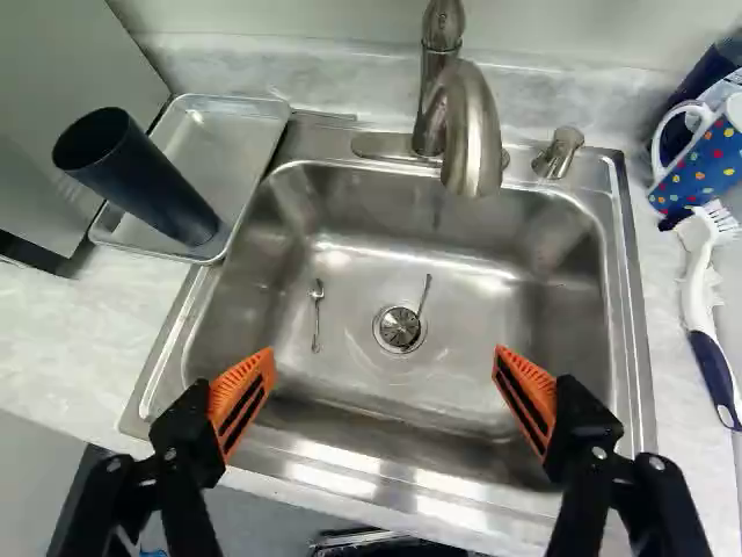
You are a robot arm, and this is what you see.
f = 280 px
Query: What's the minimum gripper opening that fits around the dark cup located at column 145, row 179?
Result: 3.0 inches
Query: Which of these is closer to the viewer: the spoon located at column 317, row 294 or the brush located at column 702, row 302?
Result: the brush
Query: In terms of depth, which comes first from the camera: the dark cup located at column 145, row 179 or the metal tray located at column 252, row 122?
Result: the dark cup
